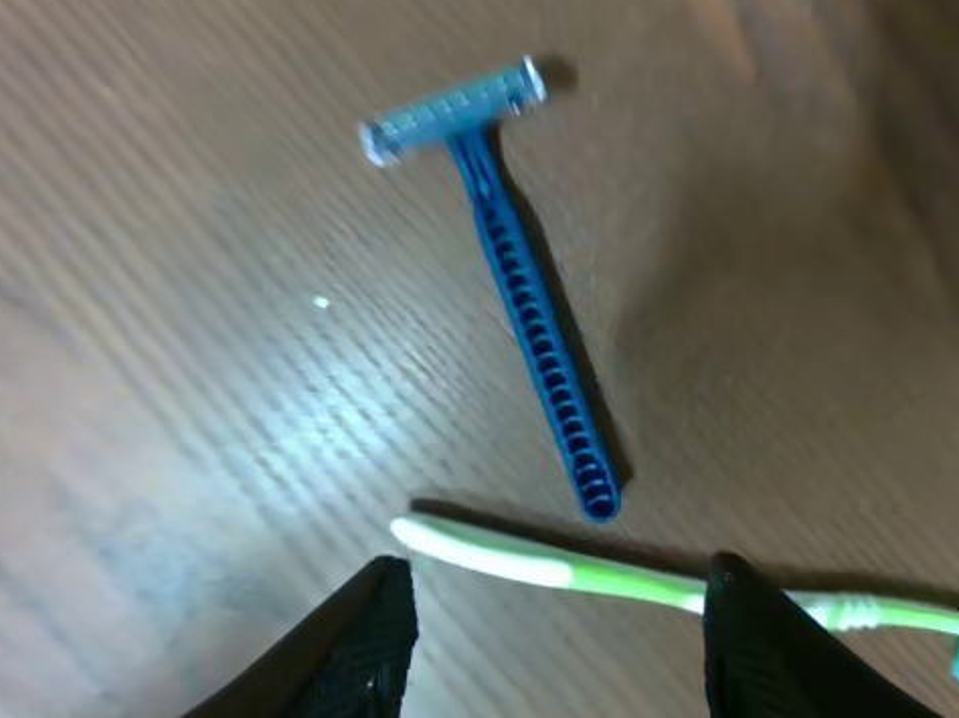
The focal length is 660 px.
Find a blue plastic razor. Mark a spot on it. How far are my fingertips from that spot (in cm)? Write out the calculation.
Where the fingertips would meet: at (534, 588), depth ≈ 9.5 cm
Blue plastic razor: at (452, 118), depth ≈ 15.7 cm
Ahead = object depth - fingertip depth = 15.7 - 9.5 = 6.2 cm
Right of the fingertips ≈ -2.0 cm
Down from the fingertips ≈ -9.0 cm
Straight-line distance = √(ahead² + right² + down²) = √(6.2² + (-2.0)² + (-9.0)²) = 11.1 cm
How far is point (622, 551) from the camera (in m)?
0.184
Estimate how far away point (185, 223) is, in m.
0.178
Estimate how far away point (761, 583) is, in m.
0.081
